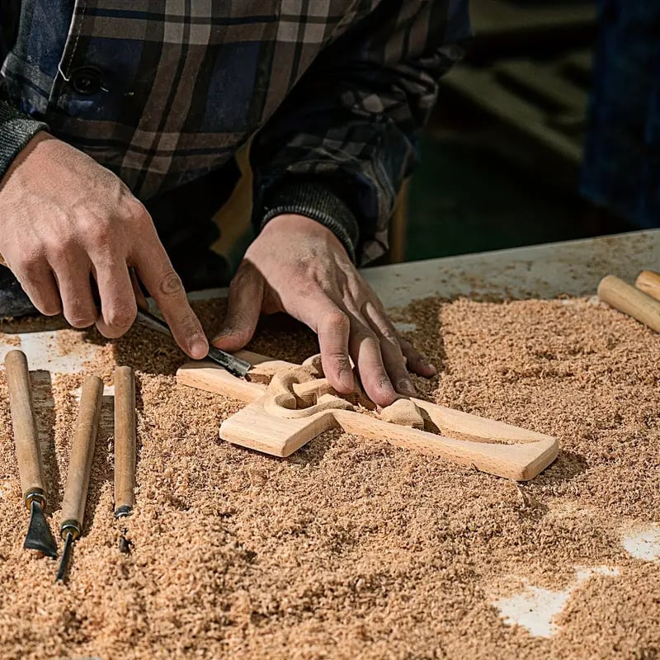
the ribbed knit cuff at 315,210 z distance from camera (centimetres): 118.9
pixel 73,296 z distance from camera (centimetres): 102.2
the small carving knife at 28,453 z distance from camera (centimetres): 94.5
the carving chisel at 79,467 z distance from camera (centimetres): 93.3
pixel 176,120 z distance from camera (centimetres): 117.2
